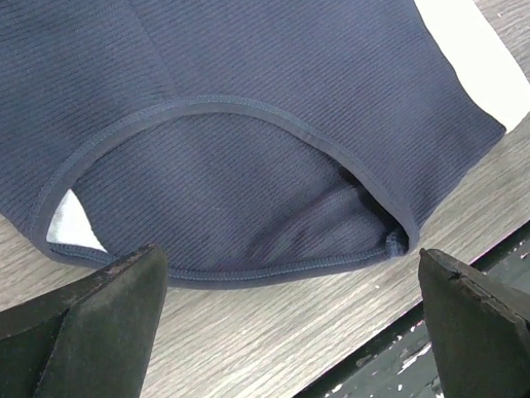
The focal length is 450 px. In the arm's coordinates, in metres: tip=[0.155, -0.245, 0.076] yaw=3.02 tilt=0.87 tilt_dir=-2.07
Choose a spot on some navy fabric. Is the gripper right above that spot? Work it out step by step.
Navy fabric: at (224, 92)
Where the gripper would land: (240, 232)
Error right in the picture: about -0.008 m
Error up in the picture: about 0.063 m
Picture right, in the arm's axes = (cos(yaw), sin(yaw)) = (cos(3.02), sin(3.02)) = (-0.993, 0.121)
Picture up, in the arm's axes = (-sin(yaw), cos(yaw)) = (-0.121, -0.993)
Move = error right * picture right + error up * picture up = -0.008 * (-0.993, 0.121) + 0.063 * (-0.121, -0.993) = (0.000, -0.064) m
Goal = tip + move = (0.155, -0.245) + (0.000, -0.064) = (0.155, -0.309) m
Length of the move = sqrt(0.000^2 + (-0.064)^2) = 0.064 m
Lined up (within 0.02 m)? 0.064 >= 0.02, so no
